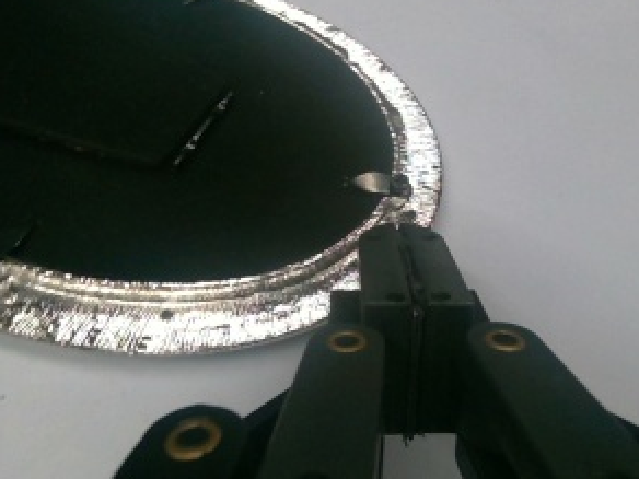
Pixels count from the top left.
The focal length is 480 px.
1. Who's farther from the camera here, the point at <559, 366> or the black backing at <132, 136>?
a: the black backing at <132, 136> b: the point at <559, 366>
a
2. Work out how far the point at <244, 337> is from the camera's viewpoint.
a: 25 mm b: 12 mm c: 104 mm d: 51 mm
c
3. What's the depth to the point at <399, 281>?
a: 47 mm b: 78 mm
b
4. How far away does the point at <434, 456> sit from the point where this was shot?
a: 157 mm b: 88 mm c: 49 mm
b
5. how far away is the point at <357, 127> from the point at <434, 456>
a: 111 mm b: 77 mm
b
